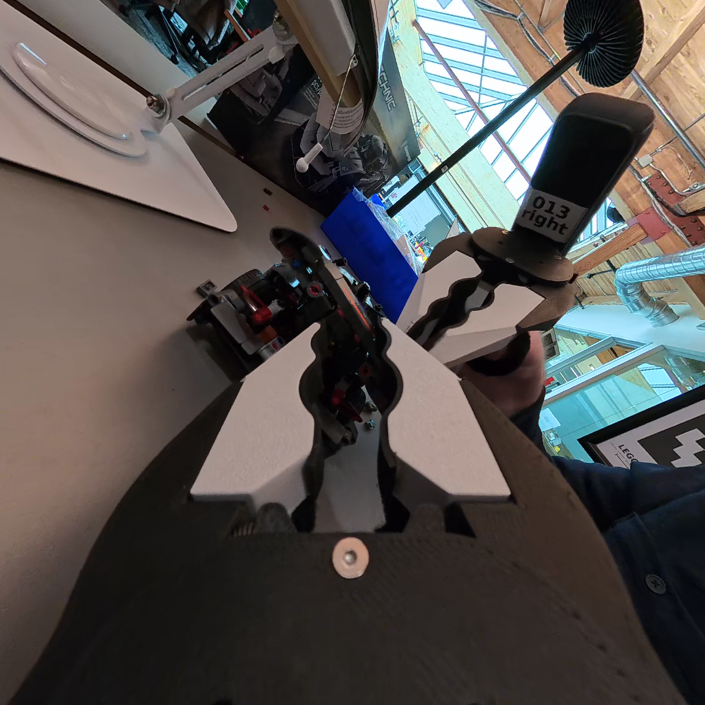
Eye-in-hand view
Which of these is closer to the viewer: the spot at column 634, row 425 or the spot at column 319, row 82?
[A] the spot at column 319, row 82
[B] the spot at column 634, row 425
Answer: A
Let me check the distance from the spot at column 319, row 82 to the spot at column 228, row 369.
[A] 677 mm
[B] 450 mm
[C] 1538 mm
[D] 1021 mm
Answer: B
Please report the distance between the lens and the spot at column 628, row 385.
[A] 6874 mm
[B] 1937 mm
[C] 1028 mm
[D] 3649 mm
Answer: D
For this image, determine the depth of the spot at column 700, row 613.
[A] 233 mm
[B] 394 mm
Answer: A
